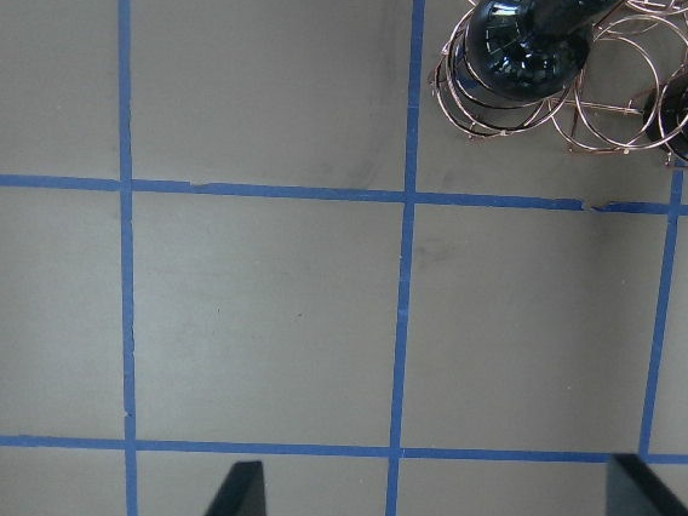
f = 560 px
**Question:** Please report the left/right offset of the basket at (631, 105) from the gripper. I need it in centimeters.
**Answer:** right: 19.5

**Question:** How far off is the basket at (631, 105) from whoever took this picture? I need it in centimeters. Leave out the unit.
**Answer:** 48.2

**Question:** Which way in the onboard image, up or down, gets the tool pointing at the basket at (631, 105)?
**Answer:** up

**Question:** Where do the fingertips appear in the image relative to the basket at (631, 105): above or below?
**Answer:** below

